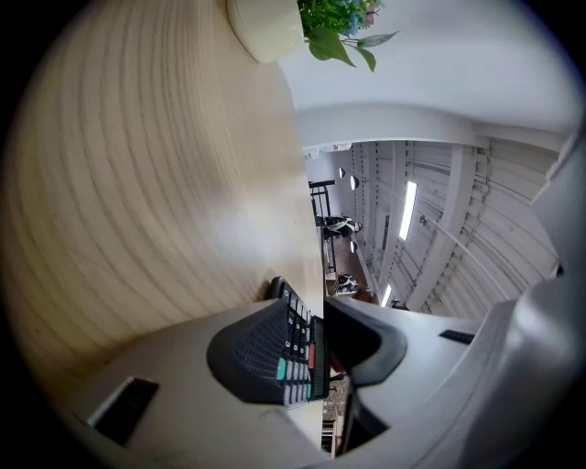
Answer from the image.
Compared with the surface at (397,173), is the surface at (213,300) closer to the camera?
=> yes
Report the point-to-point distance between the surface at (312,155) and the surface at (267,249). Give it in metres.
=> I'd say 2.04 m.
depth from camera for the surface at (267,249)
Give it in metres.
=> I'd say 0.14 m.
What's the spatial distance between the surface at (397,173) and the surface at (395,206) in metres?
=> Close to 0.94 m.
